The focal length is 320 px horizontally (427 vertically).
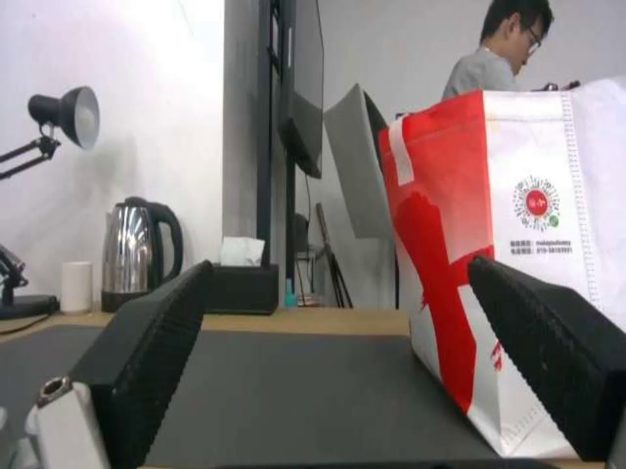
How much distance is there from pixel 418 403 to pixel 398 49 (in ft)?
10.859

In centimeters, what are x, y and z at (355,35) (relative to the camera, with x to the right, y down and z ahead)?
(42.6, -158.1, 332.5)

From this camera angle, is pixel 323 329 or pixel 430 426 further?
pixel 323 329

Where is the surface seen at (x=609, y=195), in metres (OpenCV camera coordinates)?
(0.298, -0.032, 0.323)

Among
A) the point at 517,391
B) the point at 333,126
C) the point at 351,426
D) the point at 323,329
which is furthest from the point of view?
the point at 333,126

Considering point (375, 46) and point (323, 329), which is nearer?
point (323, 329)

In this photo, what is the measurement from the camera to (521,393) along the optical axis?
315mm

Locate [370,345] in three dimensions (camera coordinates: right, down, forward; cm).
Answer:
(11.1, 16.2, 63.7)

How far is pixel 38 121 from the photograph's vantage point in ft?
2.614

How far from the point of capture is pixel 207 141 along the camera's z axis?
38.09 inches

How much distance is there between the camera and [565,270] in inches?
12.36

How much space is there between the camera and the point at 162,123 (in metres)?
0.981

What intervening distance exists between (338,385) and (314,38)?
112.3 centimetres

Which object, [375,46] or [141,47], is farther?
[375,46]

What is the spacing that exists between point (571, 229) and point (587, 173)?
0.164 feet

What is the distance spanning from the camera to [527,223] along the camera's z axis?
1.064 feet

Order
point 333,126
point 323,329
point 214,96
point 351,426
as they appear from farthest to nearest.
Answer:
point 333,126 > point 214,96 > point 323,329 > point 351,426

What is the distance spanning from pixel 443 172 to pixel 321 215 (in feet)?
9.016

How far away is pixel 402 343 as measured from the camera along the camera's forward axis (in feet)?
2.150

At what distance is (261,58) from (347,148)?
1.002 m

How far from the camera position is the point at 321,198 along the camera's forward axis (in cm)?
351.2

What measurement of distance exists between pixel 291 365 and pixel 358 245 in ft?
9.820

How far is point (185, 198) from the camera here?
0.979 metres
